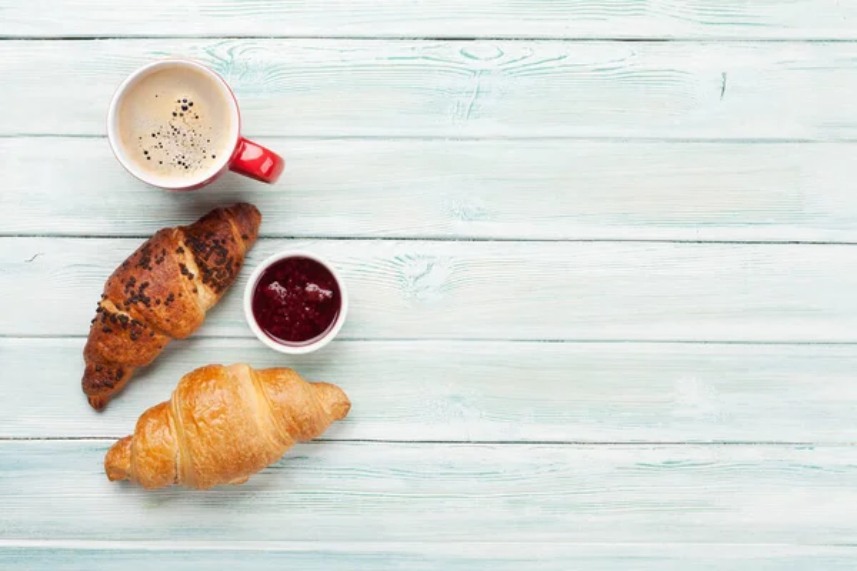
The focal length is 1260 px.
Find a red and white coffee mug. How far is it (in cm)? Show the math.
Pixel: (227, 160)
Edges: (112, 100), (282, 172)
Span in the image = √((282 − 112)² + (172 − 100)²) = 185 px
Actual span ≈ 11.6 cm
Depth = focal length × actual span ÷ span in the image = 1260 × 11.6 ÷ 185 = 79.0 cm
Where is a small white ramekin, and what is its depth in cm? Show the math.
Pixel: (264, 334)
Edges: (256, 267), (330, 340)
Span in the image = √((330 − 256)² + (340 − 267)²) = 104 px
Actual span ≈ 6.7 cm
Depth = focal length × actual span ÷ span in the image = 1260 × 6.7 ÷ 104 = 81.2 cm
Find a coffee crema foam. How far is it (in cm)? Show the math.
Pixel: (176, 124)
Edges: (120, 104), (233, 143)
Span in the image = √((233 − 120)² + (143 − 104)²) = 120 px
Actual span ≈ 7.6 cm
Depth = focal length × actual span ÷ span in the image = 1260 × 7.6 ÷ 120 = 79.8 cm
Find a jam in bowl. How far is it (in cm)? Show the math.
Pixel: (294, 303)
Edges: (256, 269), (334, 336)
Span in the image = √((334 − 256)² + (336 − 269)²) = 103 px
Actual span ≈ 6.6 cm
Depth = focal length × actual span ÷ span in the image = 1260 × 6.6 ÷ 103 = 80.7 cm
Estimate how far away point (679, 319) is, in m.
0.86
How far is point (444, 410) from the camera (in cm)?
86.2
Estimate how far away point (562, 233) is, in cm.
86.0
